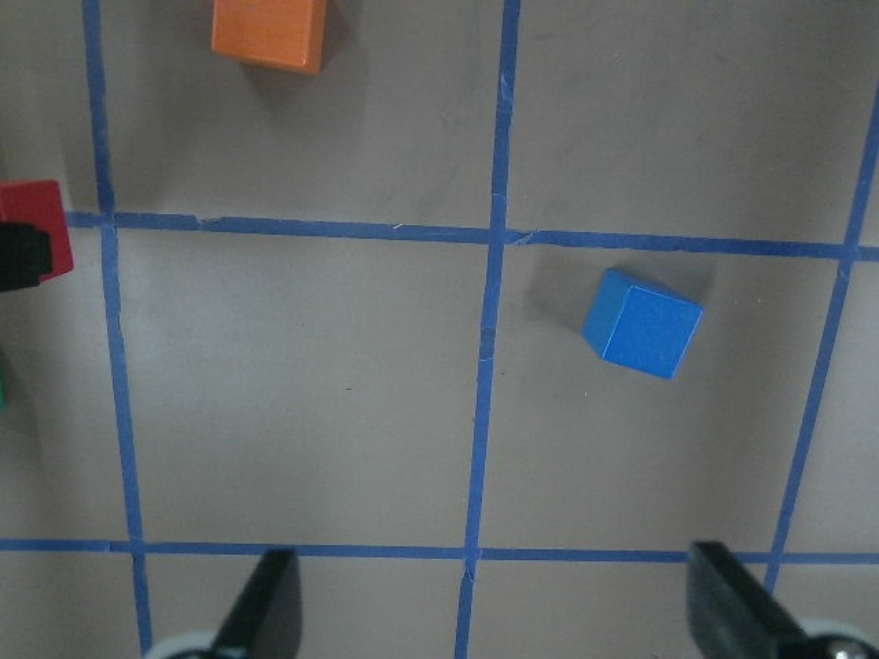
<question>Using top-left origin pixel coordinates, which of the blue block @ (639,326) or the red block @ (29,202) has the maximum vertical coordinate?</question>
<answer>The blue block</answer>
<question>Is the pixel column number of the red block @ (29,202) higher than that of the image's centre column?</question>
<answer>No</answer>
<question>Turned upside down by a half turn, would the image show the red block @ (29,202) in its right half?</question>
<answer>Yes</answer>
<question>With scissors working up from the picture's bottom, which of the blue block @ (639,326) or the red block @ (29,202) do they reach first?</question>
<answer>The blue block</answer>
